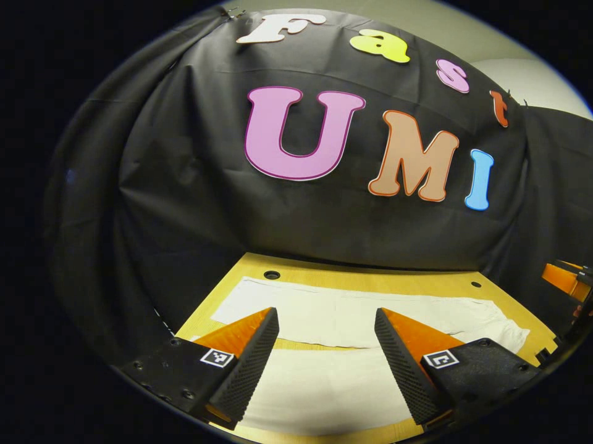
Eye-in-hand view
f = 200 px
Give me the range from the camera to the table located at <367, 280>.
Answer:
56.9 centimeters
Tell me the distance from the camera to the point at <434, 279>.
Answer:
55.8 centimeters
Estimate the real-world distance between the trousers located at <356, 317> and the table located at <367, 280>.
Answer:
19.5 centimeters
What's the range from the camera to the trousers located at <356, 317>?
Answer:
40.0 centimeters
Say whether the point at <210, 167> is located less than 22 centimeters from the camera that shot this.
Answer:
no
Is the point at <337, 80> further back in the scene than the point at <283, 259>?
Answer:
no
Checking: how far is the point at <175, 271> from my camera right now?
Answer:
59.5 centimeters
